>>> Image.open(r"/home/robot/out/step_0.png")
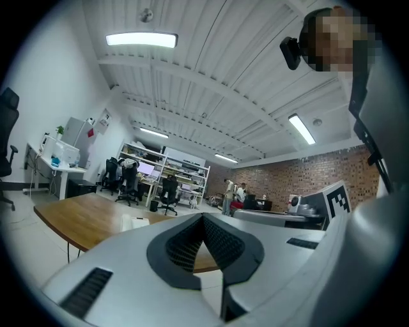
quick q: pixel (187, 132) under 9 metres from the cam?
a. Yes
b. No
a.
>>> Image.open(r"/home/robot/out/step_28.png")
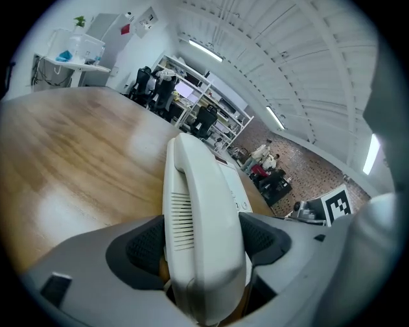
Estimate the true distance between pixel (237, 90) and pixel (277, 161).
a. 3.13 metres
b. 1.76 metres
a.
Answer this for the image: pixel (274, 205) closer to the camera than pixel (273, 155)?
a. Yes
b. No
a.
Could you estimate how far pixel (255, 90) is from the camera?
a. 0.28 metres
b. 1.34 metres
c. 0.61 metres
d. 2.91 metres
d.
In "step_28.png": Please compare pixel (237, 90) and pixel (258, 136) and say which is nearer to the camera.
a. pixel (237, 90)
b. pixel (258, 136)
a.
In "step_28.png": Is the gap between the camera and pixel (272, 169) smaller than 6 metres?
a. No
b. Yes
b.
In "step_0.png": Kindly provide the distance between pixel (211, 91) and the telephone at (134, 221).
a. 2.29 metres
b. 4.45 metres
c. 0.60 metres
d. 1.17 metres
a.
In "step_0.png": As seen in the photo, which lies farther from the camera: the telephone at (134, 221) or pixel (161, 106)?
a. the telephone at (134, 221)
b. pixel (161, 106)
b.
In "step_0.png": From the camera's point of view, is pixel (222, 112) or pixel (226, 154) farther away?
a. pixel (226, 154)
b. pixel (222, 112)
a.
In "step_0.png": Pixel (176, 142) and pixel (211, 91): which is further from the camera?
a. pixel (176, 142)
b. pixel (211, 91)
a.
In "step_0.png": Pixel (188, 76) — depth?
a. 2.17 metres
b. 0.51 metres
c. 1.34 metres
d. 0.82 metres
c.
